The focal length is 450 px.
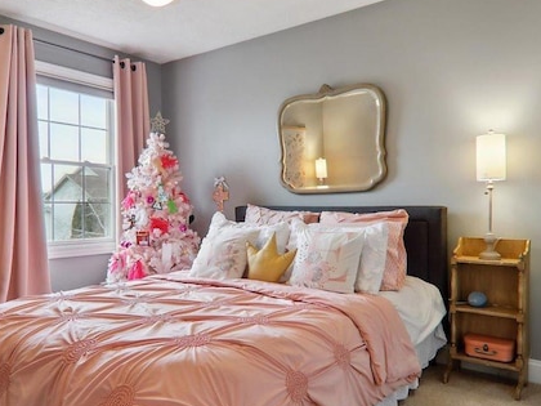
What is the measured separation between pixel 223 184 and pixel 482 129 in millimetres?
2267

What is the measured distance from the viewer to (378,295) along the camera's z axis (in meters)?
2.54

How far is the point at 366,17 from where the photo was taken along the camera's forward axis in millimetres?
3535

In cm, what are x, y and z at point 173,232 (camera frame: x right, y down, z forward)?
(-87, 27, 406)

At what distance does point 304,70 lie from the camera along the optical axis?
388 centimetres

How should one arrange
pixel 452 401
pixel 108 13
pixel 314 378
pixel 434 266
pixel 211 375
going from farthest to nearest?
pixel 108 13, pixel 434 266, pixel 452 401, pixel 314 378, pixel 211 375

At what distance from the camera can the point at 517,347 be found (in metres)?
2.71

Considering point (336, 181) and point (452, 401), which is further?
point (336, 181)

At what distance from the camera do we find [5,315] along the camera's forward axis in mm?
2093

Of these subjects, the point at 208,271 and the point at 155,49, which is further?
the point at 155,49

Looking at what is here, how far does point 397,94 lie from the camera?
3393mm

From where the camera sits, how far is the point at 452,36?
3158 millimetres

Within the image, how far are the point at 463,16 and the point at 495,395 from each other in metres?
2.42

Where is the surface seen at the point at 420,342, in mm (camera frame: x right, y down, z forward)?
(863, 802, 2606)

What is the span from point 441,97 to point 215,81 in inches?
86.5

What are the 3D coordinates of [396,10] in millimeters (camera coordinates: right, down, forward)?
(924, -1411, 3395)

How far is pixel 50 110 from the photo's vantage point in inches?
159

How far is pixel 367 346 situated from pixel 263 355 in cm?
69

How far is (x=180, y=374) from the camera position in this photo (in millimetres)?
1394

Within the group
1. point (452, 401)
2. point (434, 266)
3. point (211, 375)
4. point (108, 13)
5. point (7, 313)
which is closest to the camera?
point (211, 375)

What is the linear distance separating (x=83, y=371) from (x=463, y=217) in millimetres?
2556

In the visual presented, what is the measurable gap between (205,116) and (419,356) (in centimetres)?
302

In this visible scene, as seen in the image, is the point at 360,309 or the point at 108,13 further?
the point at 108,13
